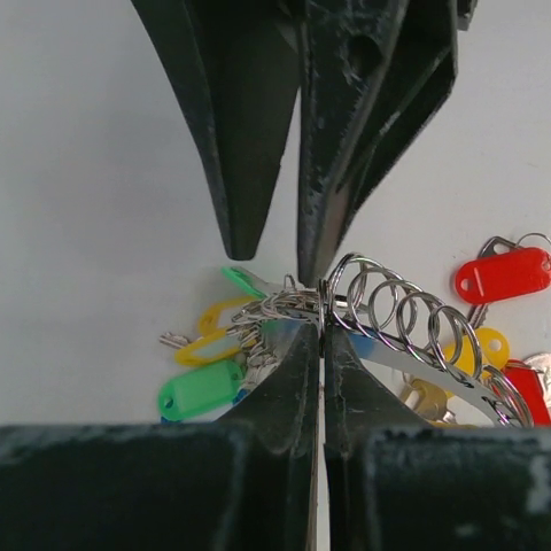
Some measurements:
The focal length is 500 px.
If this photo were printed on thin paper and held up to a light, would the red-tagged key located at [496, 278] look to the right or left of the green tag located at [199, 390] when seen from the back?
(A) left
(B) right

A

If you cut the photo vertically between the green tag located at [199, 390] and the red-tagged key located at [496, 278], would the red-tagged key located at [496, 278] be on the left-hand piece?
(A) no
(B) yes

A

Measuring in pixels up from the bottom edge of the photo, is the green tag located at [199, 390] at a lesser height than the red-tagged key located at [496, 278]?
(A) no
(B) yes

B

